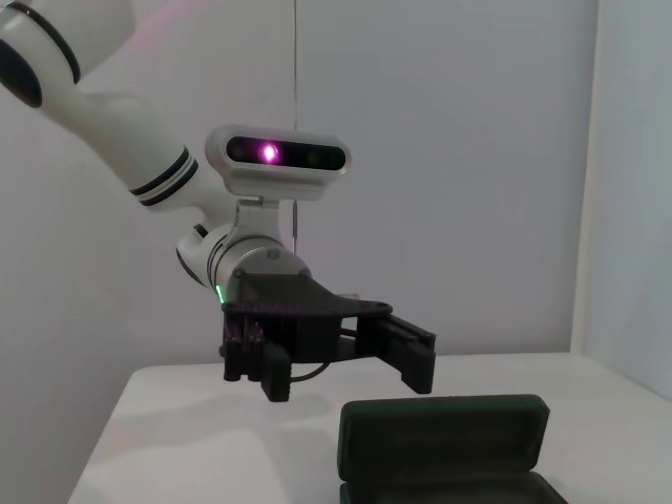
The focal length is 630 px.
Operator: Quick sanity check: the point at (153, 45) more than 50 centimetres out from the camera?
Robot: Yes.
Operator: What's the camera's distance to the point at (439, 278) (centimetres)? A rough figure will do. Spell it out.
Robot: Eighty-five centimetres.
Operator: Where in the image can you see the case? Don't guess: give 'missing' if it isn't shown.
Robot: (446, 442)
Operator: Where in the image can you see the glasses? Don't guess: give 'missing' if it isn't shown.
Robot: missing
